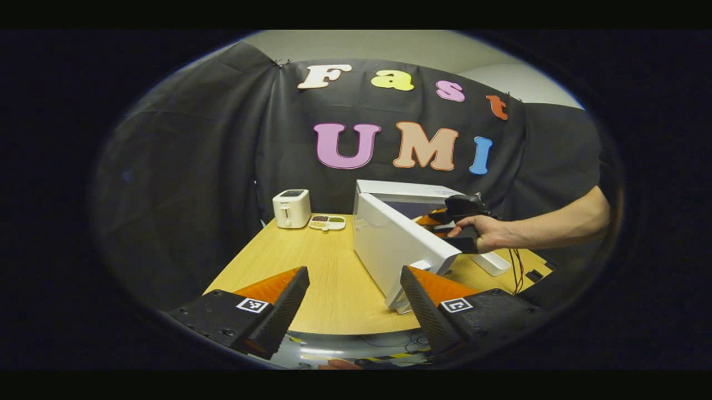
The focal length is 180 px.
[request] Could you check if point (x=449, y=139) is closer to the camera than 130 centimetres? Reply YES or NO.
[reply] YES
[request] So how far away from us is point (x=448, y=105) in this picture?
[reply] The scene depth at point (x=448, y=105) is 66.5 centimetres.
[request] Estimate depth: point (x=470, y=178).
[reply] Point (x=470, y=178) is at a depth of 83.5 centimetres.
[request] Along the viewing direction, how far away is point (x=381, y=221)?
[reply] The camera's distance to point (x=381, y=221) comes out to 35.9 centimetres.
